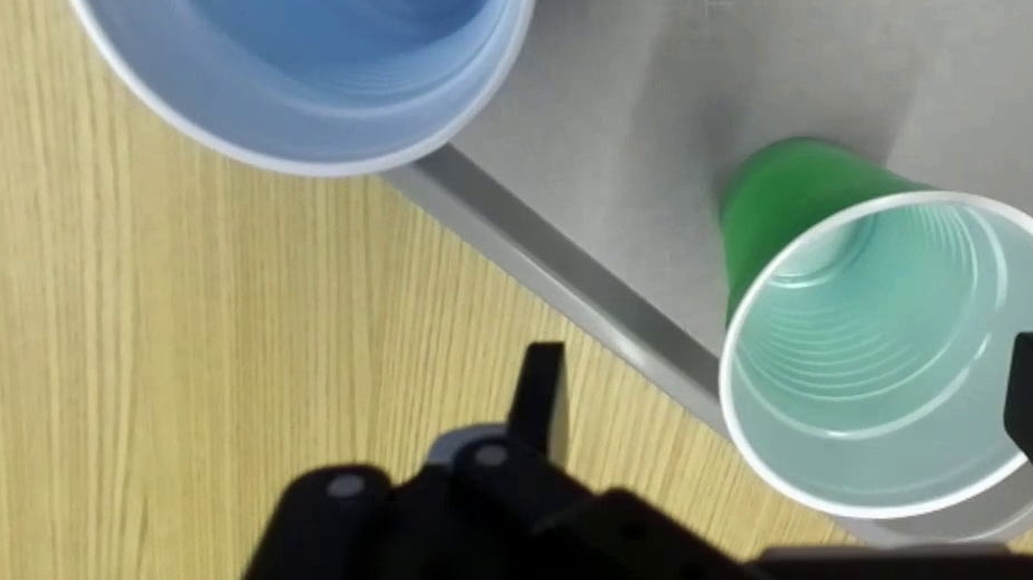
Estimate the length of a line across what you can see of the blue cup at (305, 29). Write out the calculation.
Real size ~ 8.8 cm
Edges: (87, 29), (526, 29)
Size in pixels = 526 - 87 = 439 px
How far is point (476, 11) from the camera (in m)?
0.275
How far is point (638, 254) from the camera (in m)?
0.319
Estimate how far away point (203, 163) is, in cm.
29.8
